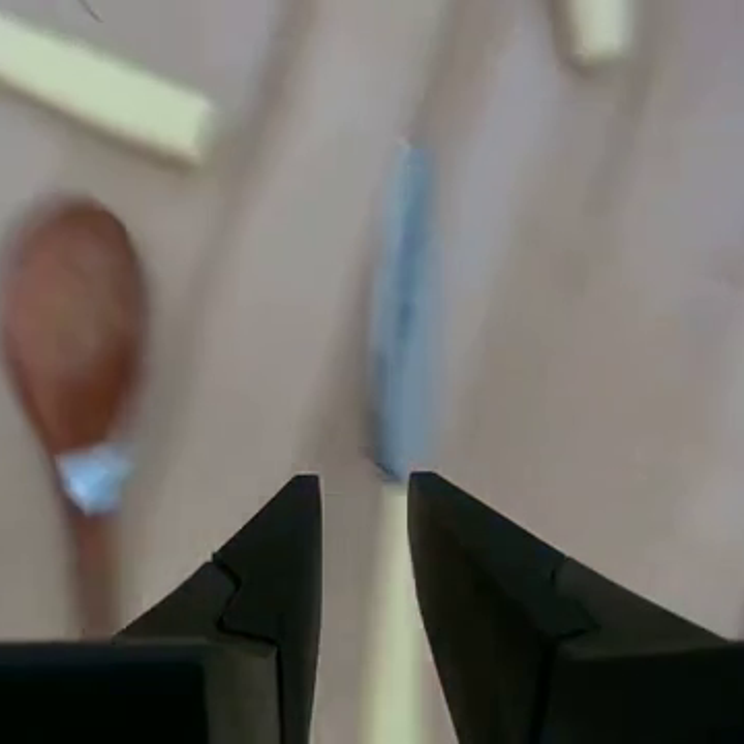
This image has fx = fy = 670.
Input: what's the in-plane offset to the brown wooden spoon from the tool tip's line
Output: 7.1 cm left, then 1.1 cm up
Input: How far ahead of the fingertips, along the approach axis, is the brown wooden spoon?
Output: 8.0 cm
